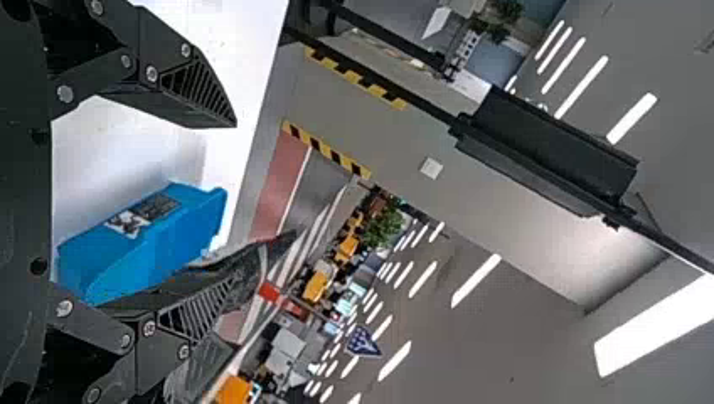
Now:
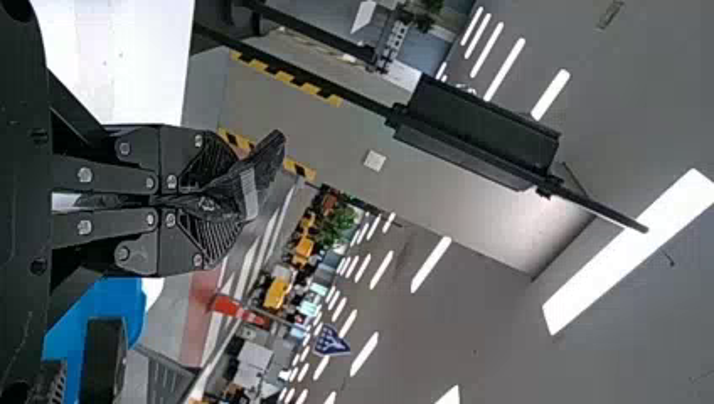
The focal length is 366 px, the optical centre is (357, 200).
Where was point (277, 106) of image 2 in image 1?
[341, 105]
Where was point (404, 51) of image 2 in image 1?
[474, 61]
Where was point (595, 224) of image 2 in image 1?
[667, 264]
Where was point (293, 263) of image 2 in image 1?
[336, 260]
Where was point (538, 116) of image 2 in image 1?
[614, 140]
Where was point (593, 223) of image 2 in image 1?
[666, 261]
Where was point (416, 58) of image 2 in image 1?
[485, 68]
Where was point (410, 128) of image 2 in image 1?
[473, 139]
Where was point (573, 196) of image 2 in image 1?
[645, 230]
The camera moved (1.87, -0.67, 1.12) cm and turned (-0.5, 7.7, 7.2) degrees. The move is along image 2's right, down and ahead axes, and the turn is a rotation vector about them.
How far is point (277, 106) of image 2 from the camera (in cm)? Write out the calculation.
Same point in image 1: (341, 105)
Lens distortion: small
With the camera's turn undone = (341, 105) rotated by (0.5, -7.7, -7.2) degrees = (279, 106)
Disparity in x = 279 - 277 = 2 px, too small to triangulate
Depth: about 253.5 cm
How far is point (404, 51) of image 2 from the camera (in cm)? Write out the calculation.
Same point in image 1: (474, 61)
Lens distortion: small
With the camera's turn undone = (474, 61) rotated by (0.5, -7.7, -7.2) degrees = (404, 51)
Disparity in x = 404 - 404 = 0 px, too small to triangulate
Depth: about 1244.1 cm
